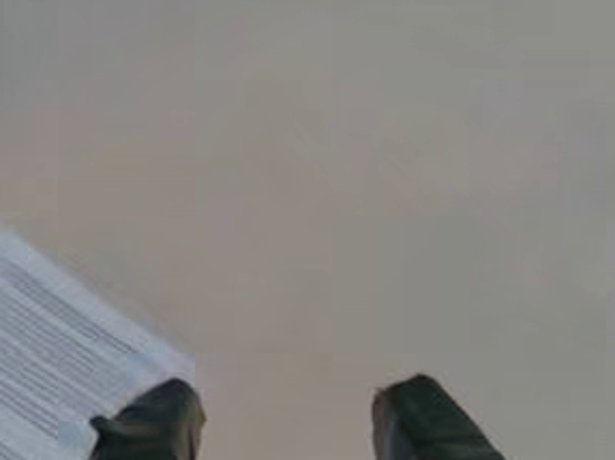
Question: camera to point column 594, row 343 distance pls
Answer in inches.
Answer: approx. 20.4 in

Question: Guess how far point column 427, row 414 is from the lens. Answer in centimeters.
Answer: approx. 9.5 cm

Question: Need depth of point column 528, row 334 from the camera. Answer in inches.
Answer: approx. 20.4 in

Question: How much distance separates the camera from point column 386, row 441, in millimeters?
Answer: approx. 100 mm

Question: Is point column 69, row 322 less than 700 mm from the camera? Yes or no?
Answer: yes

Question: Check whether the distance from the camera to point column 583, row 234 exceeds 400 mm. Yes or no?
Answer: yes

